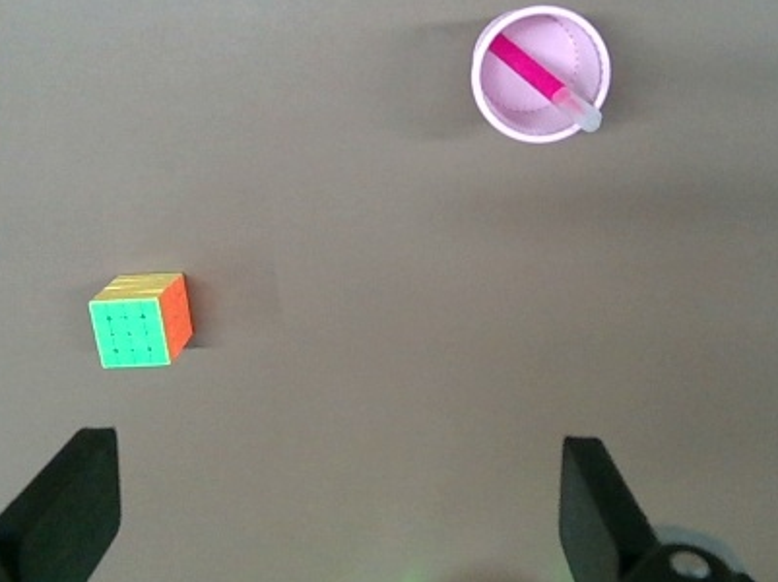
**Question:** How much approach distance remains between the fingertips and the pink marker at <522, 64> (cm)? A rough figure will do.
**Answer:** 39cm.

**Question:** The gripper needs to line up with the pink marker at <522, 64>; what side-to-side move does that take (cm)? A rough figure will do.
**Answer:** 11cm to the right.

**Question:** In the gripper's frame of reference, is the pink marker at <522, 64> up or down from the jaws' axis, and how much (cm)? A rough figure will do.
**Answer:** 12cm up.

